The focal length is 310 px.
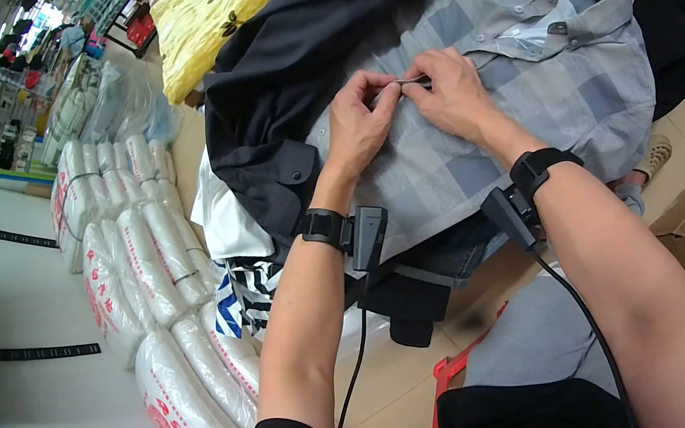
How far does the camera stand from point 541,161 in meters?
0.219

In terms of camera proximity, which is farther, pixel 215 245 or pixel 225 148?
pixel 215 245

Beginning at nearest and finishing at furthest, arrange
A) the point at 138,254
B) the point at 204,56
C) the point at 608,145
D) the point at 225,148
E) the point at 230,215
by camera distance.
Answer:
1. the point at 608,145
2. the point at 225,148
3. the point at 230,215
4. the point at 204,56
5. the point at 138,254

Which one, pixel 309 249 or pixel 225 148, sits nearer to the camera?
pixel 309 249

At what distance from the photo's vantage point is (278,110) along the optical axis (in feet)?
1.385

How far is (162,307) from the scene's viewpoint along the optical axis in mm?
1035

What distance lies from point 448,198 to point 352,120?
0.500 feet

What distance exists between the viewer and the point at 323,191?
1.126ft

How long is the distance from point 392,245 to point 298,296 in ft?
0.653

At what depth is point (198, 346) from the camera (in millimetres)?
1036

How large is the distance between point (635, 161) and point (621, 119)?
0.060 metres

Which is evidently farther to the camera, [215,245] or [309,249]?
[215,245]

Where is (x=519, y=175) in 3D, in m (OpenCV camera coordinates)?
(0.152, -0.034, 0.240)

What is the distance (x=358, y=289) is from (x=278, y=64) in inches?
14.87

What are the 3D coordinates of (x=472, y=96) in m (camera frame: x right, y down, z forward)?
(0.133, -0.126, 0.292)

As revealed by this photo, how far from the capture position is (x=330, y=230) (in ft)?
1.074

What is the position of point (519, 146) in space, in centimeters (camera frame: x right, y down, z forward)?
(15.5, -6.1, 24.0)

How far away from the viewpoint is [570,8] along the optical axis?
0.251 metres

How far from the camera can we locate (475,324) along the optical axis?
0.950 metres

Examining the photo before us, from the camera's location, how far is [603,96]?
254mm

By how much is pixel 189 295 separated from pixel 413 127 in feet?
3.814

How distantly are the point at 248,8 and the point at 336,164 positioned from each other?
1.392 feet

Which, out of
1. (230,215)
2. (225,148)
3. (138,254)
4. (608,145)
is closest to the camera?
(608,145)
